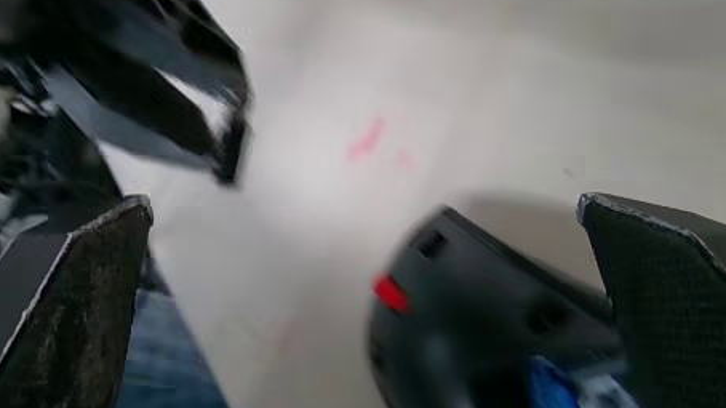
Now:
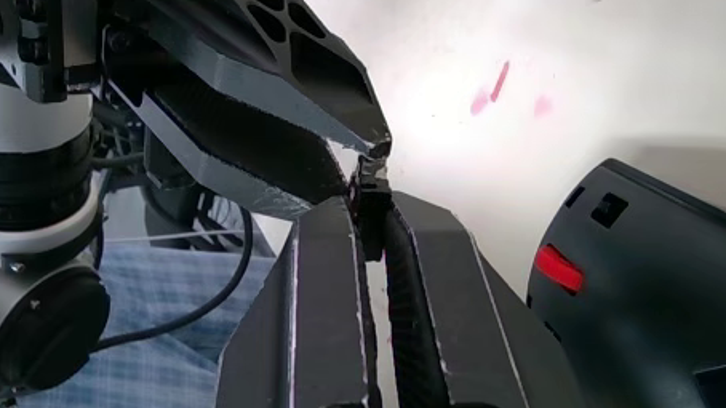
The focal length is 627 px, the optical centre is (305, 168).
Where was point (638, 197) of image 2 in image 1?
[454, 234]
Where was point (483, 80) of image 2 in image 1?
[361, 131]
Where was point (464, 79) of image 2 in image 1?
[347, 128]
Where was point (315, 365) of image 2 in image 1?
moved
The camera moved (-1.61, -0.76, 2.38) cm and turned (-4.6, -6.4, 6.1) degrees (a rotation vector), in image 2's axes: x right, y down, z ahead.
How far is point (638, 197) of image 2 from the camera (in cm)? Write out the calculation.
Same point in image 1: (454, 234)
Lens distortion: small
Without the rotation = (454, 234) rotated by (4.6, 6.4, -6.1) degrees = (533, 164)
Disparity in x = 533 - 638 = -105 px
Pixels from centre = 533 - 305 = 228 px
Depth = (focal length * move right - pixels from centre * move ahead) / disparity = (627 * (-1.61) - 228 * 2.38) / (-105) = (-1009.47 - 542.64) / (-105) = -1552.11 / (-105) = 14.8 cm
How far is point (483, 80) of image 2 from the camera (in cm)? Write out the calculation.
Same point in image 1: (361, 131)
Lens distortion: small
Without the rotation = (361, 131) rotated by (4.6, 6.4, -6.1) degrees = (426, 69)
Disparity in x = 426 - 483 = -57 px
Pixels from centre = 426 - 305 = 121 px
Depth = (focal length * move right - pixels from centre * move ahead) / disparity = (627 * (-1.61) - 121 * 2.38) / (-57) = (-1009.47 - 287.98) / (-57) = -1297.45 / (-57) = 22.8 cm
